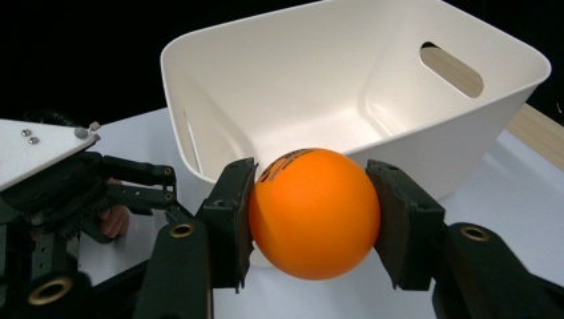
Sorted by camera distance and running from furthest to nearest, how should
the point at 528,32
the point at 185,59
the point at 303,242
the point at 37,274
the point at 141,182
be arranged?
1. the point at 528,32
2. the point at 185,59
3. the point at 141,182
4. the point at 37,274
5. the point at 303,242

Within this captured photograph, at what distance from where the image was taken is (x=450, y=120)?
17.0 cm

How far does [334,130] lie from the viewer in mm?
368

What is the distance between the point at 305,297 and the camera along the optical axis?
0.812 ft

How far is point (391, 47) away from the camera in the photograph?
33.2 cm

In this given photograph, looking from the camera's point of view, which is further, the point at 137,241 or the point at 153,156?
the point at 153,156

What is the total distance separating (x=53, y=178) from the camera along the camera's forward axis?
0.182m

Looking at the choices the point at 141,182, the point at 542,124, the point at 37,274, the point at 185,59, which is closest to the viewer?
the point at 37,274

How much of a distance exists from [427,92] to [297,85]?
0.143 m

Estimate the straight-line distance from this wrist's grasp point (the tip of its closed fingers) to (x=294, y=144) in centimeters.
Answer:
24.8

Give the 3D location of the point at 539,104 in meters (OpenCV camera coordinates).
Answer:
(1.029, -0.223, 1.141)

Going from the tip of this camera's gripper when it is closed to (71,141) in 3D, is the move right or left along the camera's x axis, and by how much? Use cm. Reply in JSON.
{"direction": "left", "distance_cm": 13.2}

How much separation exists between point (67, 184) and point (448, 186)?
1.030ft

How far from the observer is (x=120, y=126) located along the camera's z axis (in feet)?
1.306

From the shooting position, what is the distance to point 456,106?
0.283 m

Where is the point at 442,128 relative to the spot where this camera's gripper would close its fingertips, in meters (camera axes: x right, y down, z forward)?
(0.089, -0.028, 0.062)

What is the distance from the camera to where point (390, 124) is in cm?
36.3

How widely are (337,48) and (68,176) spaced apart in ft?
0.916

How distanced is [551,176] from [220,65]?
1.225 ft

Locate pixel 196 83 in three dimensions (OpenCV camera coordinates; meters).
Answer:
(-0.082, -0.075, 0.279)

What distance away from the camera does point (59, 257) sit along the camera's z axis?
0.192 metres

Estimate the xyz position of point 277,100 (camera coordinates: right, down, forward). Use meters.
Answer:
(-0.004, -0.071, 0.342)

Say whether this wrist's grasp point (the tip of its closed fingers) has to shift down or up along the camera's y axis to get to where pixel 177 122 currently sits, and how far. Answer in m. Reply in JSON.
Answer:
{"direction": "up", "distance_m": 0.032}

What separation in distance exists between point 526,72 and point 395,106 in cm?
14.8

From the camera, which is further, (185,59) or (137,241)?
(137,241)

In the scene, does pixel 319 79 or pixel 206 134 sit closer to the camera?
pixel 206 134

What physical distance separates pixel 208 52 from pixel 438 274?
0.259m
